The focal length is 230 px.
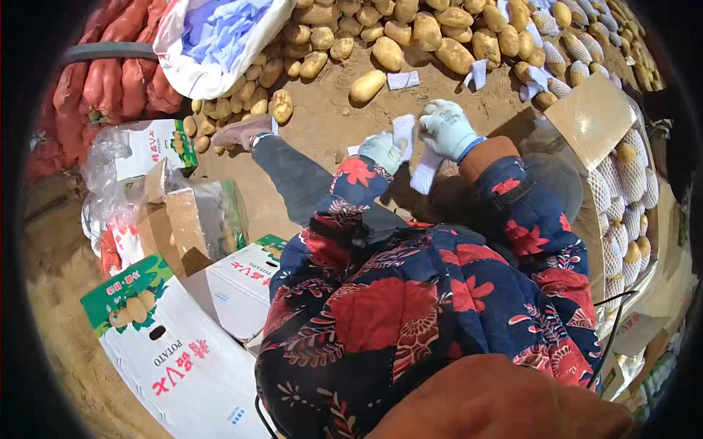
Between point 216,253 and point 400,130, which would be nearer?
point 400,130

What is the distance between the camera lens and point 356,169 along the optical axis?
0.371m

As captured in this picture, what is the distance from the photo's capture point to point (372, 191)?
38.1 centimetres

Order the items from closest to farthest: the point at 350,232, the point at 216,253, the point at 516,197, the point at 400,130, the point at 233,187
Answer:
the point at 516,197, the point at 400,130, the point at 350,232, the point at 216,253, the point at 233,187

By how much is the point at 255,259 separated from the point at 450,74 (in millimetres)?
877

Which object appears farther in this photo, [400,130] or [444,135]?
[400,130]

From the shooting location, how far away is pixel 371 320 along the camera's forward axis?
194 millimetres

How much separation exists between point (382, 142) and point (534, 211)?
0.277 metres

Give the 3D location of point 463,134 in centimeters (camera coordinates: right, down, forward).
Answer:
(15.7, -13.8, 30.6)

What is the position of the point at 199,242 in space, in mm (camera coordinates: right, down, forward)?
(-546, 67, 607)

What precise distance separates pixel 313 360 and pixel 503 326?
168 millimetres

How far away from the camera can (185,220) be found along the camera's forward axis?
572 mm

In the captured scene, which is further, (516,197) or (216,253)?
(216,253)

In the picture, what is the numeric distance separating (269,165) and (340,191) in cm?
39.0

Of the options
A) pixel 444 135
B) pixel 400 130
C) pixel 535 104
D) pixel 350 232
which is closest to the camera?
pixel 444 135

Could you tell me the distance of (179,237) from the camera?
58.2 centimetres

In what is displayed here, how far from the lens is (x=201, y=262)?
620 mm

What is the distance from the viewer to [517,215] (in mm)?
273

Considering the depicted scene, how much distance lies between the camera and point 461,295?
198 mm

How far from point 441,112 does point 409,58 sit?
42.2 centimetres

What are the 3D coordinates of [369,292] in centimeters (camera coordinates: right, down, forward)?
(0.6, 7.0, 22.2)

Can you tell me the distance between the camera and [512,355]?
13.3 centimetres

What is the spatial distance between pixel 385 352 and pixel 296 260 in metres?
0.234
